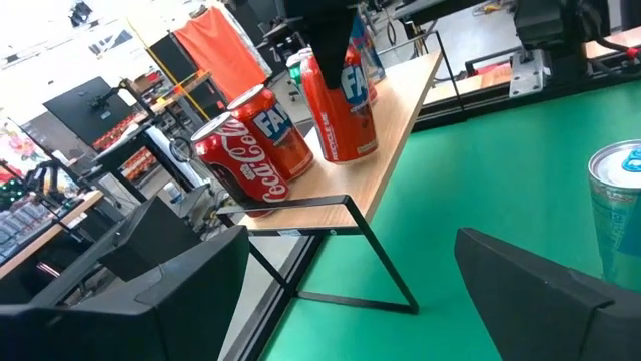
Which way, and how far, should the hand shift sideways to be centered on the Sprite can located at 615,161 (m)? Probably 0.197 m to the right.
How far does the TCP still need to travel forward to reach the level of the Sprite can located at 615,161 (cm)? The Sprite can located at 615,161 is 12.4 cm ahead.
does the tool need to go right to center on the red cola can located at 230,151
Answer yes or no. No
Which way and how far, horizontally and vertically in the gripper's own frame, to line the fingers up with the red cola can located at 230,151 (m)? Move the gripper 0.111 m to the left and 0.032 m down.
